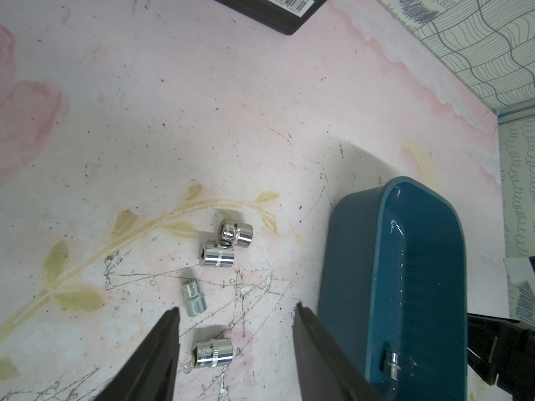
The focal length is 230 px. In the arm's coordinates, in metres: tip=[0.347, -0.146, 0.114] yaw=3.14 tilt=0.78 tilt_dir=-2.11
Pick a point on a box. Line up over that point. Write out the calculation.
Box: pixel (354, 278)
Going straight down, the gripper lands at: (185, 285)
Gap right in the picture ≈ 0.146 m
Gap up in the picture ≈ -0.001 m
Picture right, in the arm's axes = (cos(yaw), sin(yaw)) = (cos(3.14), sin(3.14)) = (-1.000, 0.002)
Picture up, in the arm's axes = (-sin(yaw), cos(yaw)) = (-0.002, -1.000)
Move = gap right × picture right + gap up × picture up = 0.146 × (-1.000, 0.002) + (-0.001) × (-0.002, -1.000) = (-0.146, 0.001) m
Target = tip + move = (0.347, -0.146) + (-0.146, 0.001) = (0.201, -0.145) m
Length of the move = √((-0.146)² + 0.001²) = 0.146 m
Lined up to begin with (within 0.02 m)? 0.146 ≥ 0.02, so no
